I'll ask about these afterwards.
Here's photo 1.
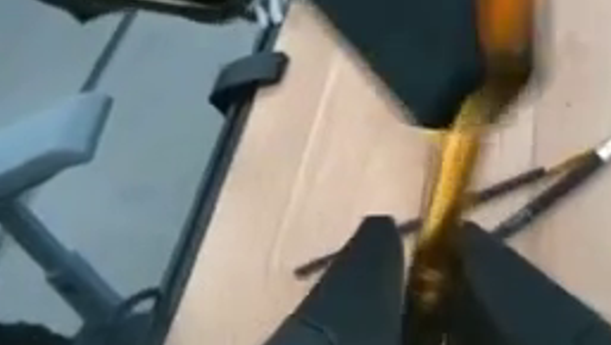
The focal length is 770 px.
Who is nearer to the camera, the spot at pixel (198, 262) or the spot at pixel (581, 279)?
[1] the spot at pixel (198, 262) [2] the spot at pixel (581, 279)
[2] the spot at pixel (581, 279)

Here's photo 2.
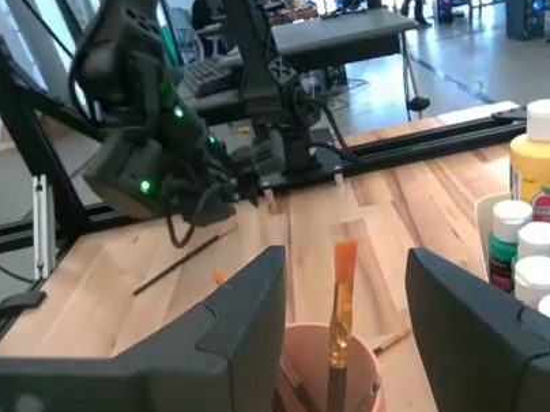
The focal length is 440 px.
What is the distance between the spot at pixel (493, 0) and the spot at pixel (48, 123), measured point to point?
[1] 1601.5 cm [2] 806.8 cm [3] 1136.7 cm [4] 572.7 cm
[4] 572.7 cm

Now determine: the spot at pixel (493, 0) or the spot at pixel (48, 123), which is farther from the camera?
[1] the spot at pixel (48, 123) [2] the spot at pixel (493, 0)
[2] the spot at pixel (493, 0)

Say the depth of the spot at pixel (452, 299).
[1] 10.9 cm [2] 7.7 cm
[2] 7.7 cm

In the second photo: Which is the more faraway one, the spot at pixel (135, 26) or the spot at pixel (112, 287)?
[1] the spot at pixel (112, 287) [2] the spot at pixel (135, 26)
[1] the spot at pixel (112, 287)

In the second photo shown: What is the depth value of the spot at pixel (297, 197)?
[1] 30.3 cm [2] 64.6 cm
[2] 64.6 cm

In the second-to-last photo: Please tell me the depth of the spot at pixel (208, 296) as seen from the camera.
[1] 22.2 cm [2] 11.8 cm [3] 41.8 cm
[3] 41.8 cm

